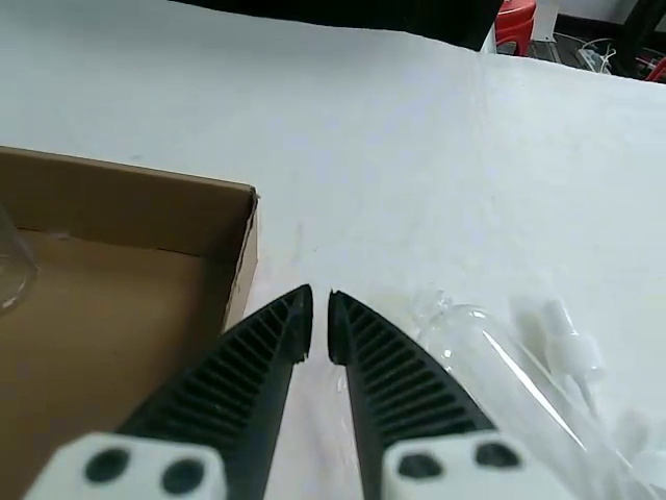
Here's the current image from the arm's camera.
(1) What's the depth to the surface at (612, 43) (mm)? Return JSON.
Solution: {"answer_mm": 1490}
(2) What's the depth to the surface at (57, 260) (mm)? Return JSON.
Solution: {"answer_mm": 239}
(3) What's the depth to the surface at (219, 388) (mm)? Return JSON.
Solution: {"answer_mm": 96}
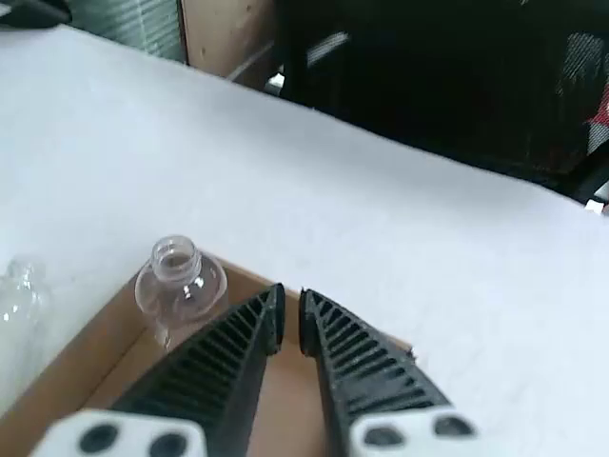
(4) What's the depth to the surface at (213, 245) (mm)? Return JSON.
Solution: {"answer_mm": 320}
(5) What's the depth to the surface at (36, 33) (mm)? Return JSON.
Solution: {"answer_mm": 469}
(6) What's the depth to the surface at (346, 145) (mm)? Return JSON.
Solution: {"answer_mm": 416}
